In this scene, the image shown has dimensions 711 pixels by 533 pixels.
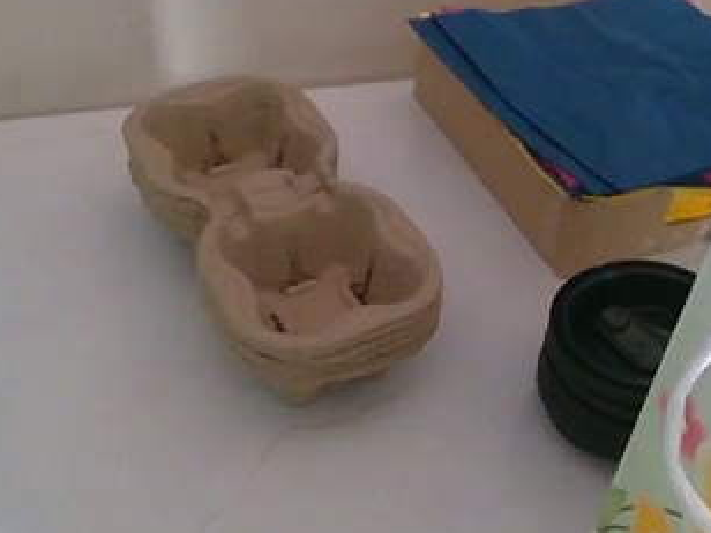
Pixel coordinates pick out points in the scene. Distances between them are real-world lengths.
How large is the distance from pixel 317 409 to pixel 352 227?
93 mm

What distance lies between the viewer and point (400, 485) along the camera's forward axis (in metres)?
0.419

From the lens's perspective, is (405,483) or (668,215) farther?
(668,215)

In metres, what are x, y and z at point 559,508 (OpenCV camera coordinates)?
(0.094, 0.112, 0.414)

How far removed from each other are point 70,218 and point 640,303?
0.329 metres

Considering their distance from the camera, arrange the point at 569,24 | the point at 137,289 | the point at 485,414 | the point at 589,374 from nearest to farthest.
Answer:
the point at 589,374, the point at 485,414, the point at 137,289, the point at 569,24

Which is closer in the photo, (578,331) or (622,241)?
(578,331)

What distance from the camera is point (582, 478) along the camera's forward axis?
42.6 cm

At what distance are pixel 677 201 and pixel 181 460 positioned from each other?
306 mm

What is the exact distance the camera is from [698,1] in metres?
0.742

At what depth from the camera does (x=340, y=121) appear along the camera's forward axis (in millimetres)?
631

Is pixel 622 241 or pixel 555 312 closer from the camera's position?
pixel 555 312

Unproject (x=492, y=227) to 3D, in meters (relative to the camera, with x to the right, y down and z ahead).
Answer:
(0.085, -0.024, 0.556)

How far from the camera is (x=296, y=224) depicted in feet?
1.509

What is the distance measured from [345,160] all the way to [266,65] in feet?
0.406

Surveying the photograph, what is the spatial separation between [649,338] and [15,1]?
1.460 ft

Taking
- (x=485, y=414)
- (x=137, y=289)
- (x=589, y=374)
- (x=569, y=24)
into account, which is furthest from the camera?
(x=569, y=24)

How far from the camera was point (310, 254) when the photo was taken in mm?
470

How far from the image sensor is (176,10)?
2.052 ft

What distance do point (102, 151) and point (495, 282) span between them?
268 mm

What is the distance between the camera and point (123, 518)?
40.1cm

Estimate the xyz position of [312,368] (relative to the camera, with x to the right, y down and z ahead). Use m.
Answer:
(-0.018, 0.044, 0.400)

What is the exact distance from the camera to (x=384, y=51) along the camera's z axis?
0.693 metres
